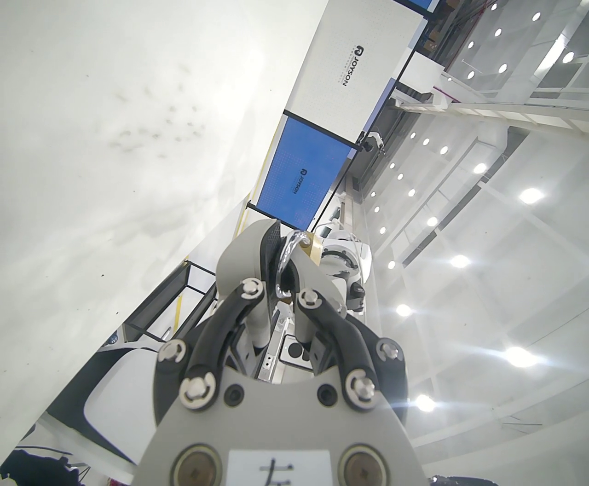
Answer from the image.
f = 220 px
Q: From this vantage point, how far off is the surface at x=83, y=339? A rough figure will do.
A: Approx. 9 inches.
Q: Which is nearer in depth, the surface at x=118, y=253 or the surface at x=465, y=107?
A: The surface at x=118, y=253.
Q: Next: depth of the surface at x=309, y=79 minus depth of the surface at x=167, y=43. A rough figure will do.
A: Approx. 94 inches.
Q: Need the farther of the surface at x=490, y=321 and the surface at x=66, y=416 from the camera.
A: The surface at x=490, y=321.
